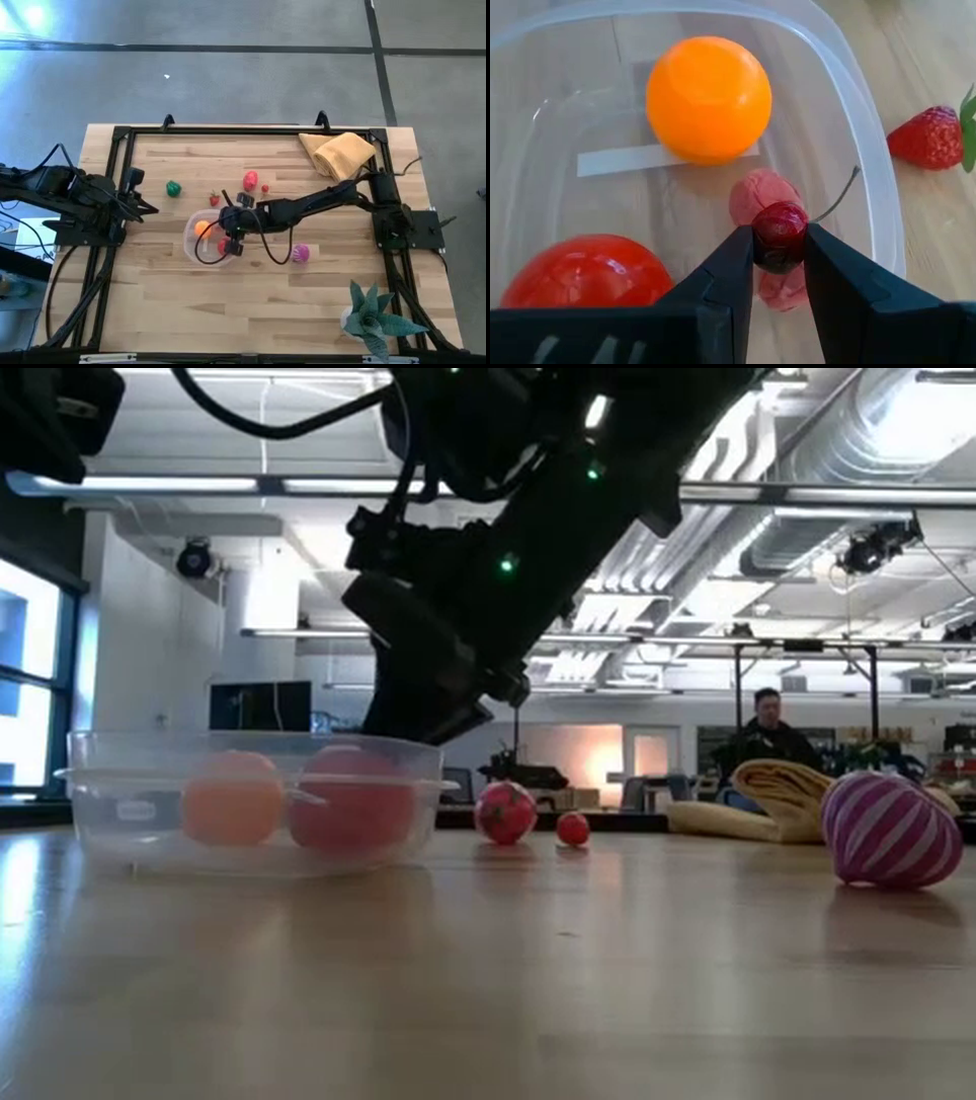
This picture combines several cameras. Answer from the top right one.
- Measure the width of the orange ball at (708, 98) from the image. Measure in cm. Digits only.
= 5.1
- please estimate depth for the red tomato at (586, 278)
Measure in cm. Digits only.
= 9.3
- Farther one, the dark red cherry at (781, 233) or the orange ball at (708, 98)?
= orange ball
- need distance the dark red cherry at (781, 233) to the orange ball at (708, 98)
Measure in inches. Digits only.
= 2.4
